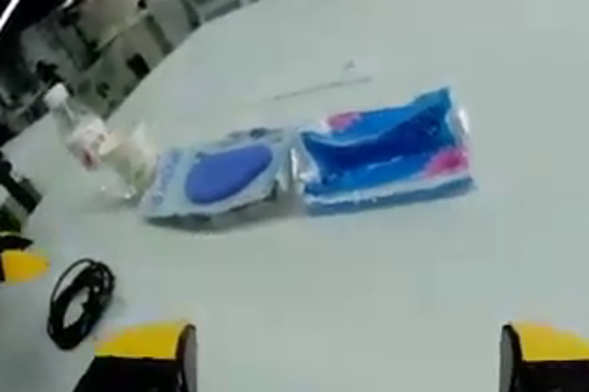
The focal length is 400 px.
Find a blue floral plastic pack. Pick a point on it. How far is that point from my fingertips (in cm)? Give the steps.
Where the fingertips would meet: at (371, 313), depth ≈ 12.8 cm
Blue floral plastic pack: at (385, 155), depth ≈ 30.6 cm
Ahead = object depth - fingertip depth = 30.6 - 12.8 = 17.8 cm
Right of the fingertips ≈ 2.5 cm
Down from the fingertips ≈ -5.3 cm
Straight-line distance = √(ahead² + right² + down²) = √(17.8² + 2.5² + (-5.3)²) = 18.7 cm
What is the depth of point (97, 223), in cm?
46.3
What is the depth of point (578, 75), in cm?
28.9
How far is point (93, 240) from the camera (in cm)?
43.4
